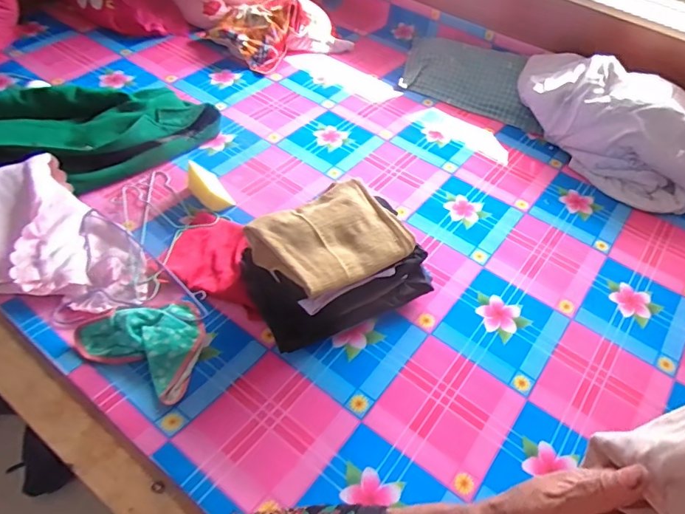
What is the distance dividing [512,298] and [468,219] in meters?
0.258

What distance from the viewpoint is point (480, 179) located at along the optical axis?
4.382 feet

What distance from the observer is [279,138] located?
1415 mm

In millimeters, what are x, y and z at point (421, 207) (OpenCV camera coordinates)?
(215, -135, 1272)

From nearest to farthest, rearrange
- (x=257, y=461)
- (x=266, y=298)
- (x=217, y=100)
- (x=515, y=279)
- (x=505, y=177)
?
(x=257, y=461) < (x=266, y=298) < (x=515, y=279) < (x=505, y=177) < (x=217, y=100)

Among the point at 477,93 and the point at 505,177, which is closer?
the point at 505,177

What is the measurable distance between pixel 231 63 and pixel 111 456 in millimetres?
1285

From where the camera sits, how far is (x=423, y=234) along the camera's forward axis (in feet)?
3.946

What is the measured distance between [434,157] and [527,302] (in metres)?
0.533

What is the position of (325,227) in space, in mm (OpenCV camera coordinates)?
(-32, -58, 957)

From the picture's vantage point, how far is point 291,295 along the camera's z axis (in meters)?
0.947

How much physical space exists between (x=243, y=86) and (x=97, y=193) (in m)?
0.569

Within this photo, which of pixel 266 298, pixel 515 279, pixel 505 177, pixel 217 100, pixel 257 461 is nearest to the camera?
pixel 257 461

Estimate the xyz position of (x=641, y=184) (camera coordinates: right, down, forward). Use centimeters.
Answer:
(84.8, -20.4, 129.3)

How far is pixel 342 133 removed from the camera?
4.730ft

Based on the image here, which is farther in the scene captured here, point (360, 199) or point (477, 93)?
point (477, 93)

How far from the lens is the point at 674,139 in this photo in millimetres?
1221

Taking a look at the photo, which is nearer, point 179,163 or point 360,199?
point 360,199

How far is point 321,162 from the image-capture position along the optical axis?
1361mm

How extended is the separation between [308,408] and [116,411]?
352 mm

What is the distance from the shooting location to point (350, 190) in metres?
1.023

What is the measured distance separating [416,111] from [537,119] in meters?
0.384

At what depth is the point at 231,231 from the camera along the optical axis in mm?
1176
